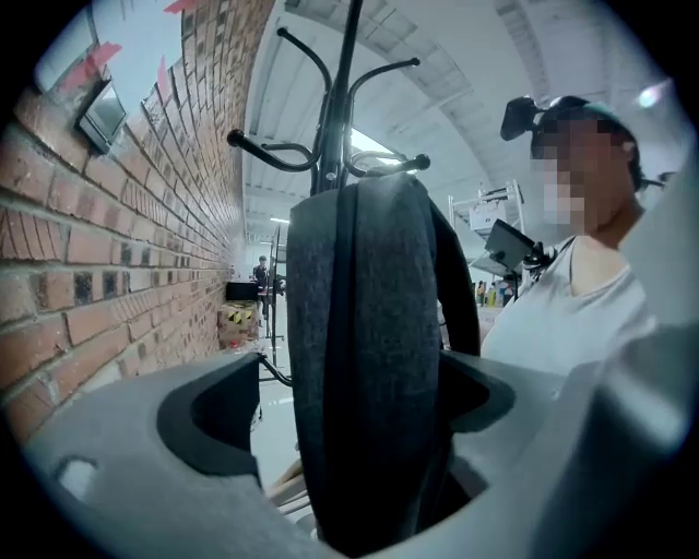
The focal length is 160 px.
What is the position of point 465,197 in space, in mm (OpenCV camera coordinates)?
(2182, -1519, 2561)

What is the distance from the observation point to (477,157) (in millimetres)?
1539

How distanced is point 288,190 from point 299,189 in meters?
0.256

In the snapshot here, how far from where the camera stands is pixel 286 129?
1.499 m

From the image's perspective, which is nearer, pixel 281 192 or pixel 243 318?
pixel 243 318

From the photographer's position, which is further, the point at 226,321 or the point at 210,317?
the point at 226,321

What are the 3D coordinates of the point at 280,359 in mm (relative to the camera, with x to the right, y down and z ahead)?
(-943, 1114, 1988)

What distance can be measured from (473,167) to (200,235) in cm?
307.2

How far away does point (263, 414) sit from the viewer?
3.484ft

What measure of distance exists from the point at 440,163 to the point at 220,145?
252.7 cm

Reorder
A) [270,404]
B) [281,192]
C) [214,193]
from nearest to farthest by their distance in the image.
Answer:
1. [214,193]
2. [270,404]
3. [281,192]

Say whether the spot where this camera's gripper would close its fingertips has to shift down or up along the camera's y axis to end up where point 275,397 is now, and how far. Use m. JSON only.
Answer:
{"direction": "down", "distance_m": 1.114}

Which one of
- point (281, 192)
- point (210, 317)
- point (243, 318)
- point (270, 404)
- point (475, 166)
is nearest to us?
point (210, 317)

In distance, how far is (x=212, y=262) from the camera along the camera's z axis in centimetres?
103.5

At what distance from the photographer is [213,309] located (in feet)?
3.719

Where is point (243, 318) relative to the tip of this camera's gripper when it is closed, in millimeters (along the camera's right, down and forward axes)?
(-1070, 355, 1334)

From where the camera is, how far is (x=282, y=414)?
111.9cm

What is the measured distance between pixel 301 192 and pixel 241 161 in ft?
5.757

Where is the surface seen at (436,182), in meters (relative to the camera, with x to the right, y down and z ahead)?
(1.465, -1.611, 2.397)

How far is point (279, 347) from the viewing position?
2.334 meters

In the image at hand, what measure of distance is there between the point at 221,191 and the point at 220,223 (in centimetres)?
27.5

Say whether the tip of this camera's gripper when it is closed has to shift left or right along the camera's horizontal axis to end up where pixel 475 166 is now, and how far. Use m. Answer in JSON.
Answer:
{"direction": "right", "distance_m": 1.745}

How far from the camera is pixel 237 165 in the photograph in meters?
1.267

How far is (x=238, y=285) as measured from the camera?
6.297 ft

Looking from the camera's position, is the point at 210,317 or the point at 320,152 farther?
the point at 210,317

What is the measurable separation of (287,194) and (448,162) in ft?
9.976

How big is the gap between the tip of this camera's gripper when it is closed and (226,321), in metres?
1.759
